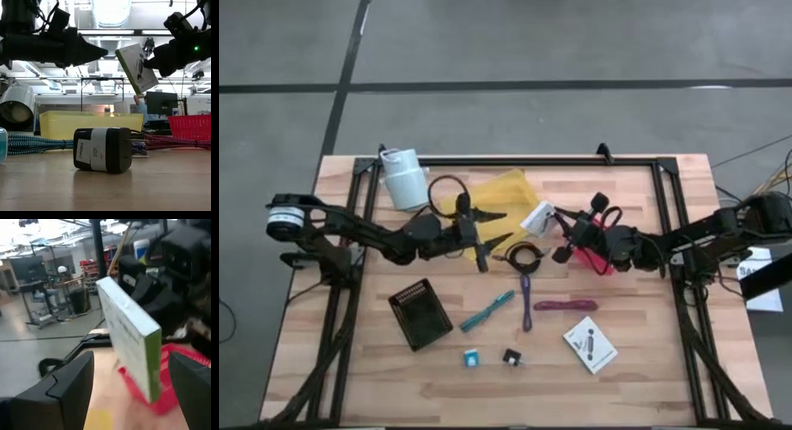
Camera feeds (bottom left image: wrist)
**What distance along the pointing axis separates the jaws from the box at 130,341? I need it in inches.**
approx. 2.0 in

